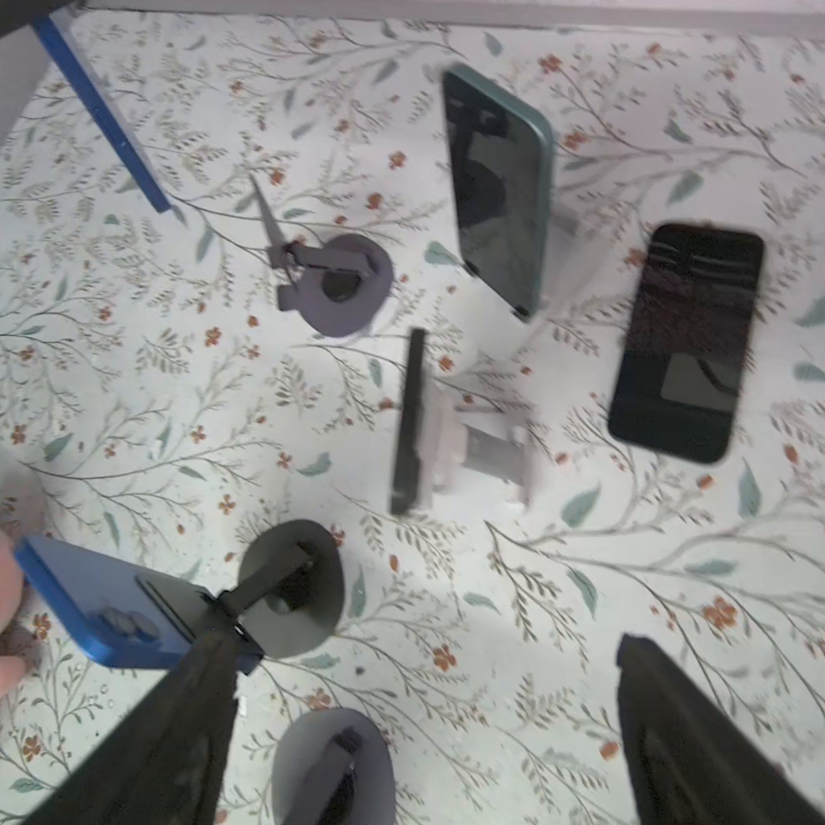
- Of two statements, 'the blue-cased phone at <133, 613> is left of the centre' and 'the blue-cased phone at <133, 613> is right of the centre', which is false, the second or the first?
- The second.
- Moving the blue-cased phone at <133, 613> away from the photo's centre by pulling: which side is the puller on, left or right?
- Left.
